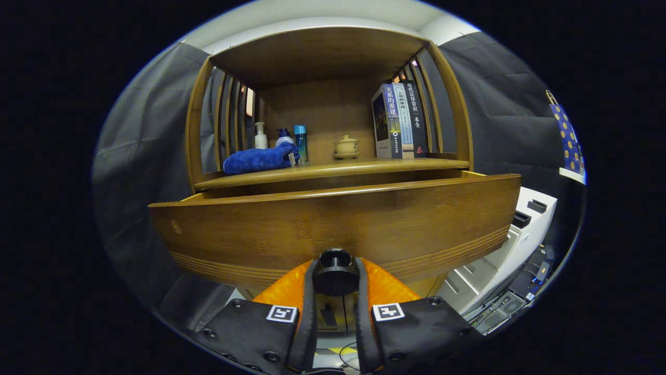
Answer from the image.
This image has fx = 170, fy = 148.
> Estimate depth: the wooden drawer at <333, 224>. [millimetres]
146 millimeters
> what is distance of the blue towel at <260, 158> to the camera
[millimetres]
346 millimeters
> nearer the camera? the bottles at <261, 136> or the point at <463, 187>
The point at <463, 187>
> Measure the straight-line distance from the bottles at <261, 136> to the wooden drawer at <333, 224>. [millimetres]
514 millimeters
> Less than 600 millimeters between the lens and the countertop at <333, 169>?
Yep
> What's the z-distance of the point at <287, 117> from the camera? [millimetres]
550 millimeters
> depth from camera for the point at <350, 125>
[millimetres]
566 millimeters
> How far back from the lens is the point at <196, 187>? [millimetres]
252 millimeters
